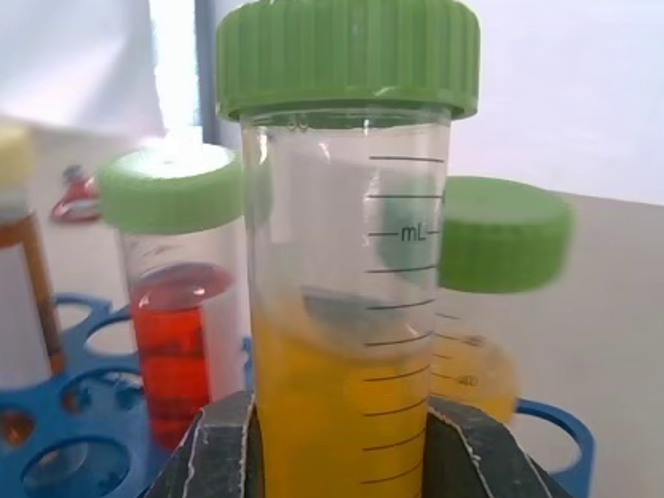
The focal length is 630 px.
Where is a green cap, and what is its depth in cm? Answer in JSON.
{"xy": [343, 43], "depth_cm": 6.6}
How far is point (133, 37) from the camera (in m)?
0.855
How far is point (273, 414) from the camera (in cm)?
8.4
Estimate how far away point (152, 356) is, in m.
0.168
